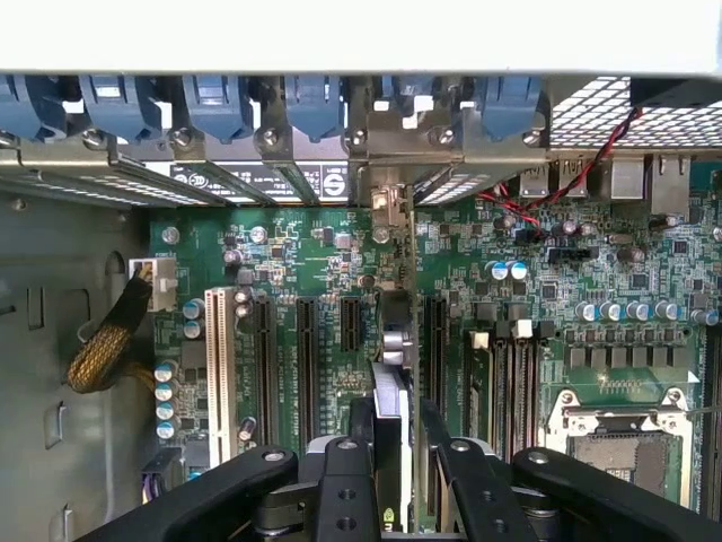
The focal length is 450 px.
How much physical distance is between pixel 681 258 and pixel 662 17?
0.650ft

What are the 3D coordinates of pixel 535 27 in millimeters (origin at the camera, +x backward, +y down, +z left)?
(-61, -35, -24)

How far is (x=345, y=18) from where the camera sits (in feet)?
0.197

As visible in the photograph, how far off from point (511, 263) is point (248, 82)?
0.154m

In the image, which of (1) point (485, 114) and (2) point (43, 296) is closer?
(1) point (485, 114)

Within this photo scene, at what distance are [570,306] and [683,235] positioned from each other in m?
0.067

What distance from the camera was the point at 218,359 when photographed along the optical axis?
205mm

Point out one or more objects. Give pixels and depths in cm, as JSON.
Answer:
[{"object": "green motherboard", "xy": [337, 282], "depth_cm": 21.5}, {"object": "gpu", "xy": [393, 373], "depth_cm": 14.9}]

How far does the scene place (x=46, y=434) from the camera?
0.493ft

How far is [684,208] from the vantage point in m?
0.187

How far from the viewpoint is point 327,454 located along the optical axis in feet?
0.335

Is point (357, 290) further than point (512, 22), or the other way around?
point (357, 290)

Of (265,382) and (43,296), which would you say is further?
(265,382)

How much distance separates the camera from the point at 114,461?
0.189 meters

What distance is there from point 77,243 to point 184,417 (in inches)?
3.79

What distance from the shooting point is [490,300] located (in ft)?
0.712

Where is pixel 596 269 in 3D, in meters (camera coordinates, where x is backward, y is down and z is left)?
(-0.218, -0.003, -0.117)

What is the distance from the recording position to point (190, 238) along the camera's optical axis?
0.212m
